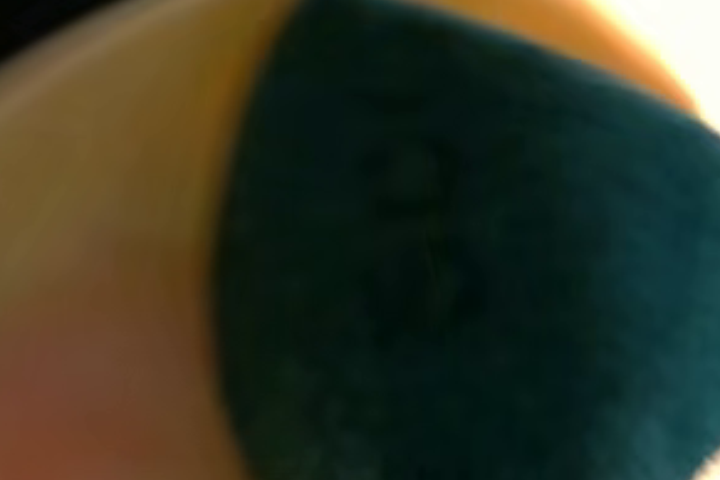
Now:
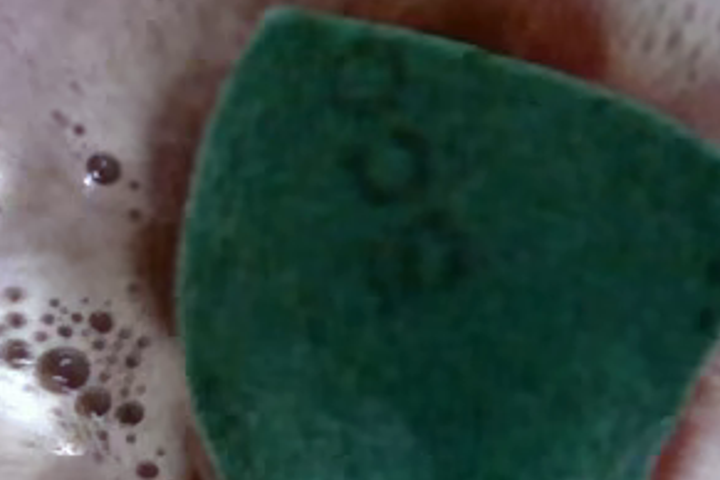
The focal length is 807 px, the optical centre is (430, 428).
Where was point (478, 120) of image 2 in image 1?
moved
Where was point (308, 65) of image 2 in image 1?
moved
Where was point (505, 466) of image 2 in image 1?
moved
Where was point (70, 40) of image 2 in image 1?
out of view
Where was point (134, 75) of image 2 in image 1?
out of view
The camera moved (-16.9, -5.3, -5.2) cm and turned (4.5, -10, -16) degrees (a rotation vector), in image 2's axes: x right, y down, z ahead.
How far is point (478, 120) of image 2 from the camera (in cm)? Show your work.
In image 1: it moved, so can't triangulate
Depth by eye: about 7.9 cm
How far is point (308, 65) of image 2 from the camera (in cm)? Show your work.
In image 1: it moved, so can't triangulate
Depth by eye: about 7.8 cm
